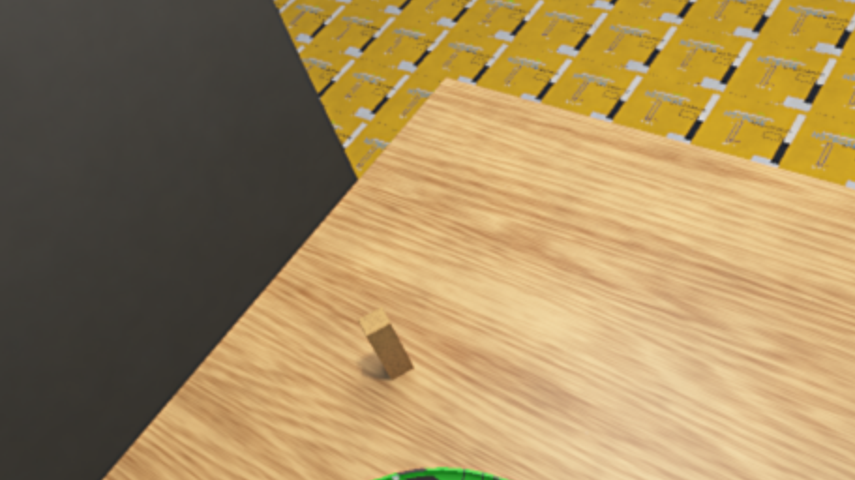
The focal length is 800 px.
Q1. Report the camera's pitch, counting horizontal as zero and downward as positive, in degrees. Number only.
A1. 49

